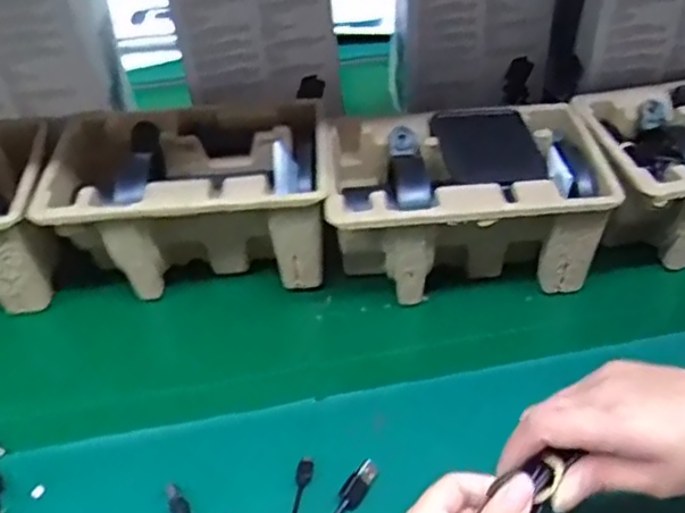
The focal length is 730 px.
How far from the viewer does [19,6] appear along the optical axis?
59.3 cm

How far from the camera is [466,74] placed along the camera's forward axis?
70.8 cm

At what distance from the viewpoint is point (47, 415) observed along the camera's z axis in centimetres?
66.7

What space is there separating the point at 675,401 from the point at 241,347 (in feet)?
1.223

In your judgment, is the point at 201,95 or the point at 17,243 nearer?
the point at 17,243

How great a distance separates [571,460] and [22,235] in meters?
0.434

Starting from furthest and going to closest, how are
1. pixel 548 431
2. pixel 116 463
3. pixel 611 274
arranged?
pixel 611 274, pixel 116 463, pixel 548 431

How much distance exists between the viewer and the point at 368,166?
0.640m

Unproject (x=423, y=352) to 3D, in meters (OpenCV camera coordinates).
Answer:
(0.066, 0.079, 0.592)

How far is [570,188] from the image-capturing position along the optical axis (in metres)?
0.569

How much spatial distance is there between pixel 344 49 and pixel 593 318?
501 mm

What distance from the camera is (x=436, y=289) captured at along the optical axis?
0.632 m

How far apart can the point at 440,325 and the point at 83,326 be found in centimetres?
31.0

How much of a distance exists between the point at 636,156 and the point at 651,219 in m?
0.055

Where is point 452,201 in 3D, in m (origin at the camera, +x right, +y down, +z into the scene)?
(0.084, -0.042, 0.553)

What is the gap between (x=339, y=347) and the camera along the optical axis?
60.6cm

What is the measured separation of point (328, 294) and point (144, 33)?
0.529 m

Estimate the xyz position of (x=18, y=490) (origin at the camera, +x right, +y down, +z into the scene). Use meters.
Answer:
(-0.215, 0.156, 0.492)

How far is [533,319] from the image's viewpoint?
0.609m

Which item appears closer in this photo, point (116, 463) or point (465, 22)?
point (116, 463)

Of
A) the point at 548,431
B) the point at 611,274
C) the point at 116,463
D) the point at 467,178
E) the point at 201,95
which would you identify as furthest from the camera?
the point at 201,95

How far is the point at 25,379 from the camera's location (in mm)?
658

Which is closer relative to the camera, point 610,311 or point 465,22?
point 610,311
